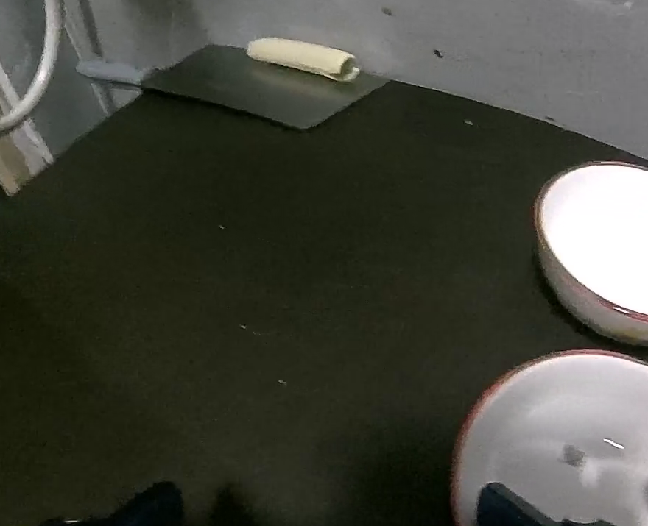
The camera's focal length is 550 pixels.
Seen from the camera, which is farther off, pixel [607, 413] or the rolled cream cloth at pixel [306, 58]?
the rolled cream cloth at pixel [306, 58]
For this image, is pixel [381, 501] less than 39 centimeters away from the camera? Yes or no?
yes
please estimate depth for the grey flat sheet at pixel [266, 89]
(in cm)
37.2 centimeters
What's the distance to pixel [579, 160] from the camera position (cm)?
28.3 centimeters
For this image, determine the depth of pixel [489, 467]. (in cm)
16.0 centimeters
